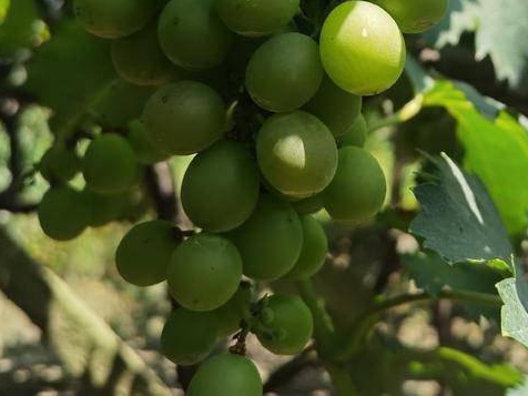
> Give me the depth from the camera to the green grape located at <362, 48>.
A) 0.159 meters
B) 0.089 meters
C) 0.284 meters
C
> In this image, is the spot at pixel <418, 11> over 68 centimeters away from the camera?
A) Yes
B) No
B
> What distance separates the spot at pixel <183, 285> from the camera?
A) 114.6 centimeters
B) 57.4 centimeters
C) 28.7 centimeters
C
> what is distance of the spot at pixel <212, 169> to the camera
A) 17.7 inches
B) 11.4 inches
B
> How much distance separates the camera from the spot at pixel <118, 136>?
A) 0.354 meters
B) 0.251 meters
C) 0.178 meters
A
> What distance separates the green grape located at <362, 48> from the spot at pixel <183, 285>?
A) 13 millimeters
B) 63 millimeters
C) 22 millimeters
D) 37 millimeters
B
